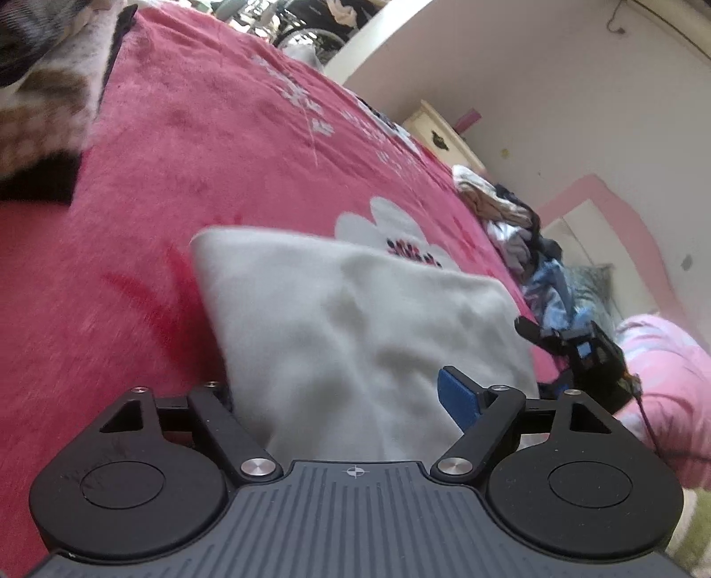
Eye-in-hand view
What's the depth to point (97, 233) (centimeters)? Point (97, 233) has a depth from the camera of 11cm.
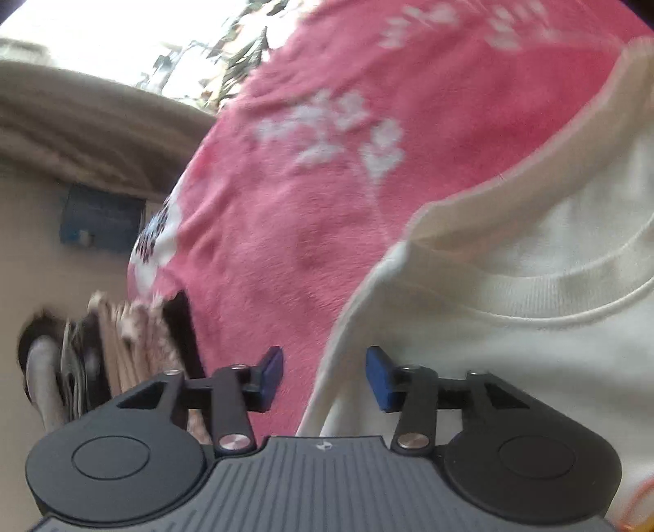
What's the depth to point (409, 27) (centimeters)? Point (409, 27) has a depth from the camera of 16cm.
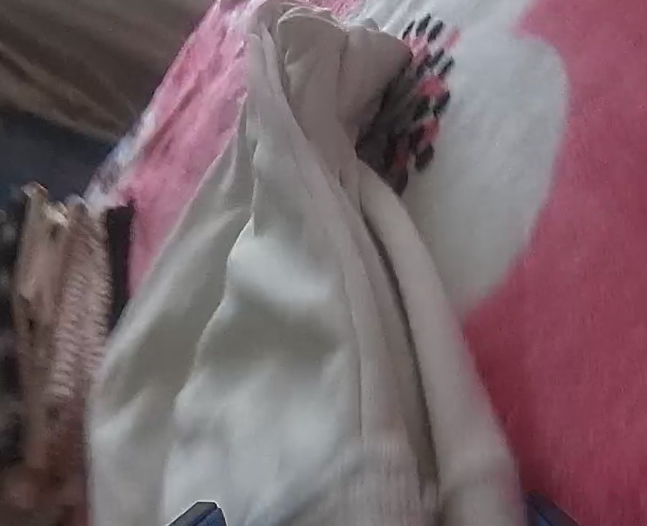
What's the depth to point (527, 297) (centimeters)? Point (527, 297) has a depth from the camera of 17cm.
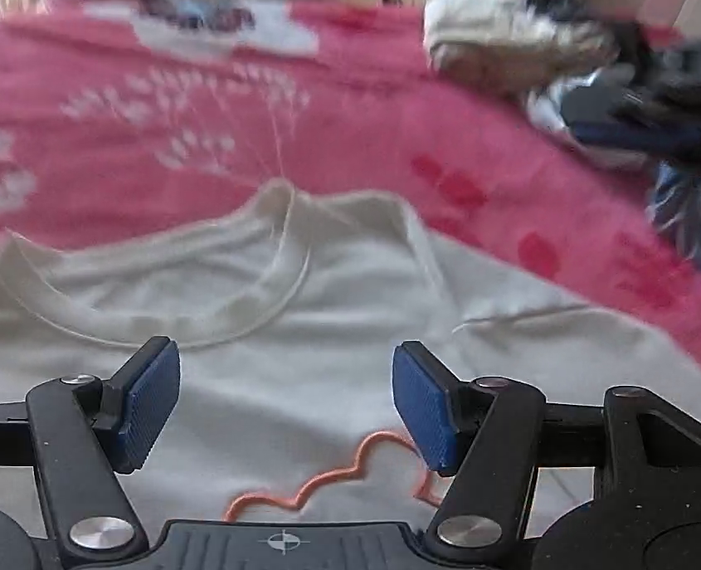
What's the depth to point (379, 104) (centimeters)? Point (379, 104) has a depth from the camera of 57cm.
